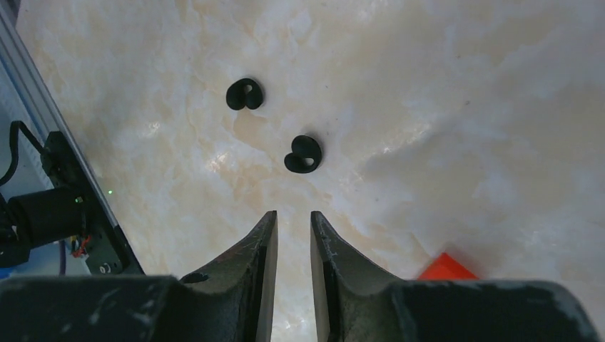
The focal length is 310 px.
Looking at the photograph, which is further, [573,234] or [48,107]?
[48,107]

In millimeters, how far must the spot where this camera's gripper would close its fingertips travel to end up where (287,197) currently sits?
77

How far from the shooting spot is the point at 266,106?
21.8 cm

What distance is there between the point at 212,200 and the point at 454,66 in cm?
20.8

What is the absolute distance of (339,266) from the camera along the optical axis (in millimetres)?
80

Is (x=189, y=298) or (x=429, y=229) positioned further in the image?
(x=429, y=229)

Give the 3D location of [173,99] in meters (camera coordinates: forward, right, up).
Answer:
(0.267, -0.112, 0.064)

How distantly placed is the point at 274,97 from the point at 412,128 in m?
0.095

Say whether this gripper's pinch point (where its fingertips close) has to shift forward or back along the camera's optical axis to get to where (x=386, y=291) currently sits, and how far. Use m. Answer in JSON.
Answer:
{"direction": "back", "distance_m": 0.116}

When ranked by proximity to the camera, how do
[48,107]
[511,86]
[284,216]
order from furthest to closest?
[48,107] > [284,216] > [511,86]

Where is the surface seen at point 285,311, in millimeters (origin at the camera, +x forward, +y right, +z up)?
(253, -15, -114)

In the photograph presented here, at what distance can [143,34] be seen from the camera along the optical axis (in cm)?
26.9

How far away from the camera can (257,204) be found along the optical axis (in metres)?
0.242

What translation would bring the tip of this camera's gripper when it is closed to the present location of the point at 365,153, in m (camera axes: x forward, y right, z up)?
(0.038, 0.042, 0.032)

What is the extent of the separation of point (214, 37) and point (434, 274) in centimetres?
21.8

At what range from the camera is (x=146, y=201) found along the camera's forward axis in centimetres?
32.4

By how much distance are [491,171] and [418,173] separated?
3.5cm

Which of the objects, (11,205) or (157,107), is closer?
(157,107)

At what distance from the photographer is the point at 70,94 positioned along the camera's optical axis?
360mm

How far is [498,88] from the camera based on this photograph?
145 mm

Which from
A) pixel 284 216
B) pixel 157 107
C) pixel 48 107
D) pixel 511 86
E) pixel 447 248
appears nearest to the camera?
pixel 511 86

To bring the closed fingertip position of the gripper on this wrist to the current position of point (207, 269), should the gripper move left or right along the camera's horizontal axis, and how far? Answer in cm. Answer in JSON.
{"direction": "left", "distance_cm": 2.0}

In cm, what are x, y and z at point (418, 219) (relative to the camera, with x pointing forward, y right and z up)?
(17.9, 6.7, -2.7)

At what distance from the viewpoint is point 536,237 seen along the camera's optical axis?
0.493 feet

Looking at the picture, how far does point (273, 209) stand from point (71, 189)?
29.6 centimetres

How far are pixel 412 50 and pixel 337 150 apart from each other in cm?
7.1

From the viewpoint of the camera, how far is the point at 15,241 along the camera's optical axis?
31.2 cm
